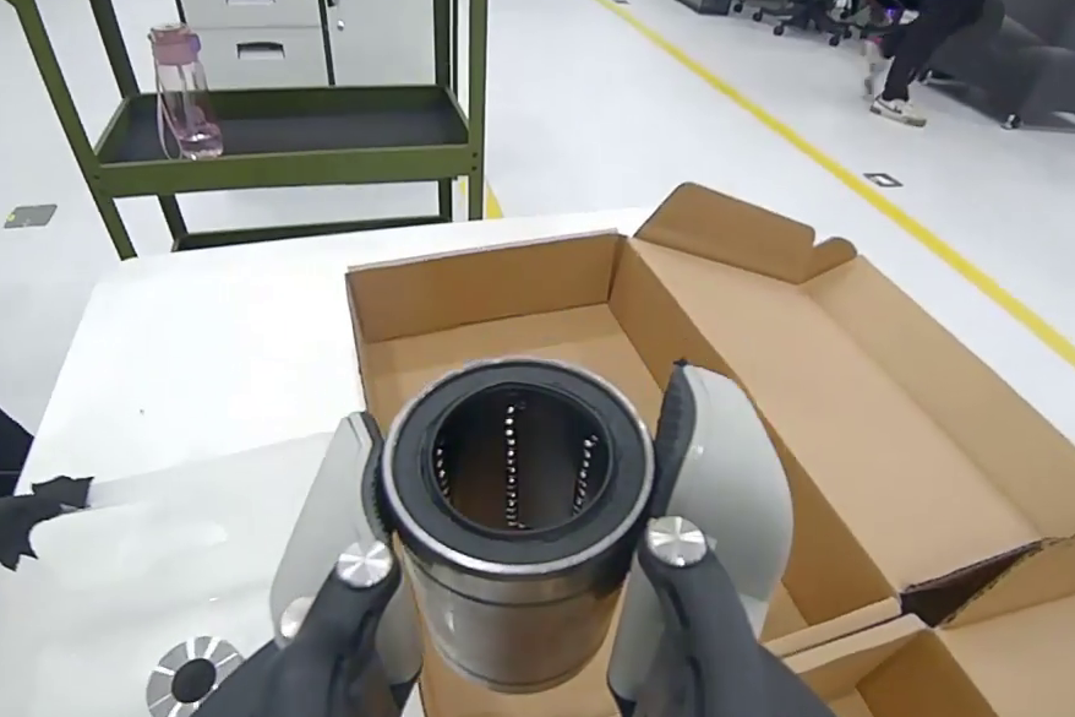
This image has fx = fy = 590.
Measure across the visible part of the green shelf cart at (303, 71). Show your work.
Actual size ≈ 65.0 cm
Edge pixels: (45, 85), (485, 62)
Size in pixels = √((485 - 45)² + (85 - 62)²) = 441 px
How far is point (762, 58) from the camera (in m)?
2.92
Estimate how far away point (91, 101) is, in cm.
219.8
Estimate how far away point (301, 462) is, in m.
0.27
